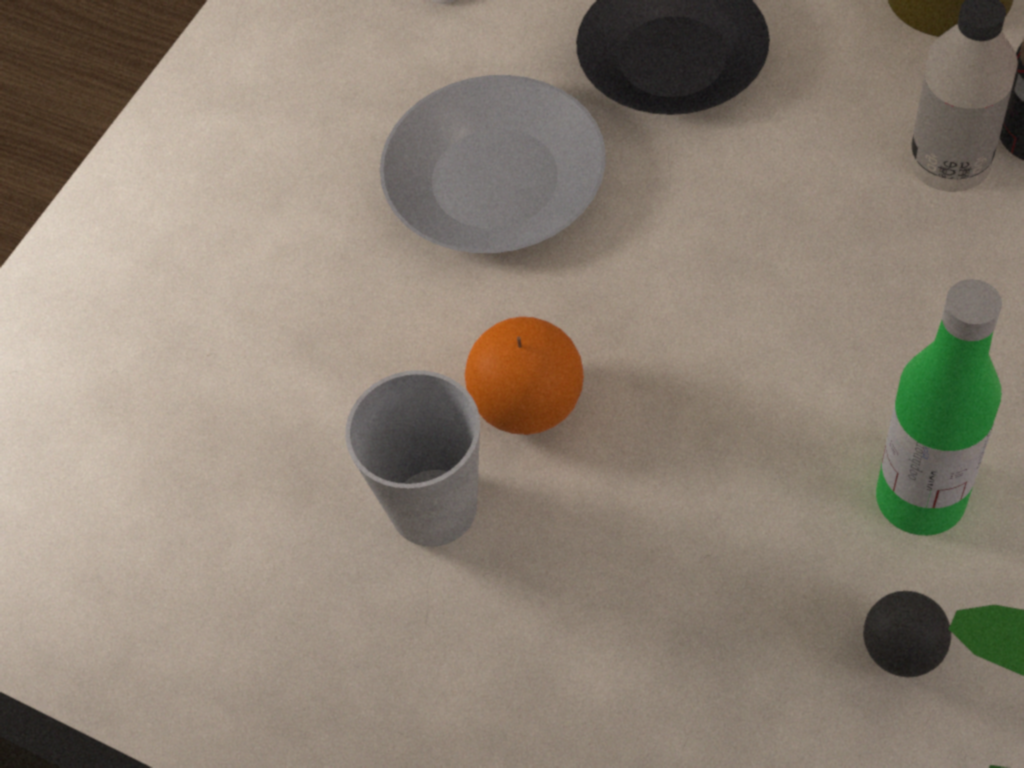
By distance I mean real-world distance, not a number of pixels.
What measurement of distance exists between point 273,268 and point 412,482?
0.221 meters

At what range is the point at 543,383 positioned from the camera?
3.643 feet

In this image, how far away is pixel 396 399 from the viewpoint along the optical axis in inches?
42.82

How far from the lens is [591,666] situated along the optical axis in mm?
1074

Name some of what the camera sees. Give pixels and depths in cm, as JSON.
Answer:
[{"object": "bottle", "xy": [943, 417], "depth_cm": 98.0}, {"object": "plate", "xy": [672, 52], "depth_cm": 133.5}]

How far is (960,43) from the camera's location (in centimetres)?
114.1

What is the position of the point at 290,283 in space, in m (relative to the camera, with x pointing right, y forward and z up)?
(-0.166, 1.252, 0.075)

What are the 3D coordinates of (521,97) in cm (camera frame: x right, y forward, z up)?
(0.7, 130.7, 22.4)

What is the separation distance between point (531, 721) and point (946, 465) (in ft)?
0.997

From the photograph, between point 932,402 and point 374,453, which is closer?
point 932,402

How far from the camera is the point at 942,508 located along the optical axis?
3.508 feet

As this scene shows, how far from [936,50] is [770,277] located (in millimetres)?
196

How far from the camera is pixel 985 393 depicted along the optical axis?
97.3 centimetres

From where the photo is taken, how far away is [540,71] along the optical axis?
134.1cm

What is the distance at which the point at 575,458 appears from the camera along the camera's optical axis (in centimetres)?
115.4

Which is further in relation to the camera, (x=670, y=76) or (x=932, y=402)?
(x=670, y=76)

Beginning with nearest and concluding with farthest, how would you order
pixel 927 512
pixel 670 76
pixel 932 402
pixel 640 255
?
pixel 932 402, pixel 927 512, pixel 640 255, pixel 670 76

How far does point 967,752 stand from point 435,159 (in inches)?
23.25
